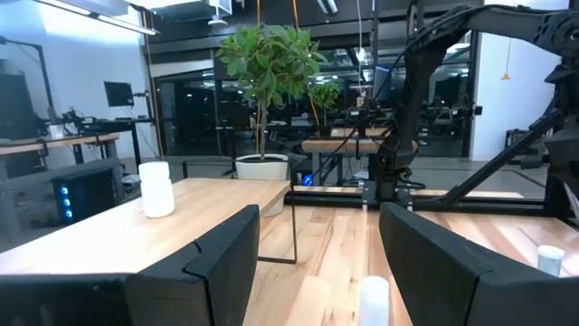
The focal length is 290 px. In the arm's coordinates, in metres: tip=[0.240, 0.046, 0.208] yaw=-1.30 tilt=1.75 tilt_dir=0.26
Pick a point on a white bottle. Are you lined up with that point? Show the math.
White bottle: pixel (156, 185)
Going straight down, the gripper lands: below the picture
Error right in the picture ≈ -0.166 m
Error up in the picture ≈ 0.217 m
Picture right, in the arm's axes = (cos(yaw), sin(yaw)) = (cos(-1.30), sin(-1.30)) = (0.267, -0.964)
Picture up, in the arm's axes = (-sin(yaw), cos(yaw)) = (0.964, 0.267)
Move = error right · picture right + error up · picture up = -0.166 · (0.267, -0.964) + 0.217 · (0.964, 0.267) = (0.165, 0.218) m
Goal = tip + move = (0.240, 0.046) + (0.165, 0.218) = (0.405, 0.264) m
Length of the move = √(0.165² + 0.218²) = 0.273 m
Lined up (within 0.02 m)? 0.273 ≥ 0.02, so no
